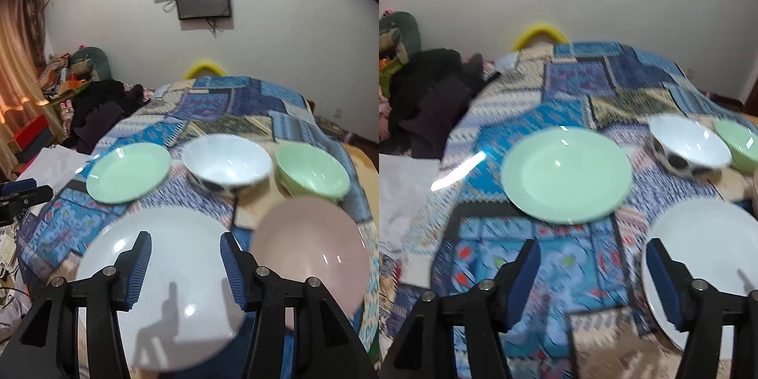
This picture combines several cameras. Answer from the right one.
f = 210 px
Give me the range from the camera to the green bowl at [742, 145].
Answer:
around 36.8cm
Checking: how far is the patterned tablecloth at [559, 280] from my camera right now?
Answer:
around 19.8cm
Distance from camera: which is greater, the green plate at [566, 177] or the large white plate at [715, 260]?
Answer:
the green plate
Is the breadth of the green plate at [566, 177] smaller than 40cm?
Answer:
yes
